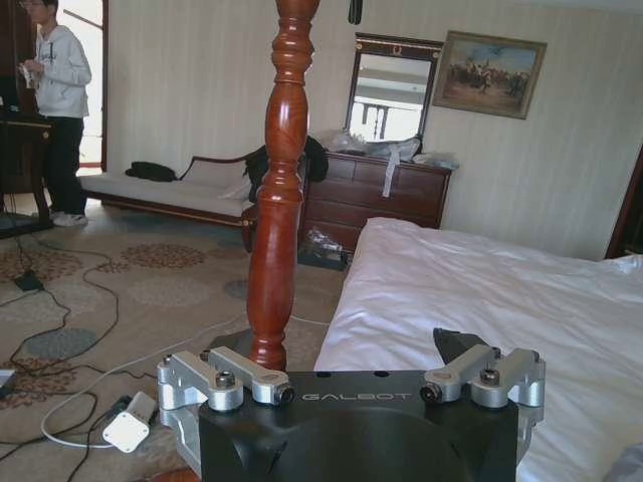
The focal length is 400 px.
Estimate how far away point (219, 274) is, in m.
2.648
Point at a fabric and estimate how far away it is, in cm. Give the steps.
Pixel: (61, 94)
Endpoints: (62, 25), (64, 115)
Apparent span = √((64 − 62)² + (115 − 25)²) = 90 px
Actual span ≈ 63.4 cm
Distance = focal length × actual span / apparent span = 400 × 63.4 / 90 = 281.8 cm
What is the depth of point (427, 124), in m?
3.554
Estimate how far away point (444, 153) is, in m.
3.590
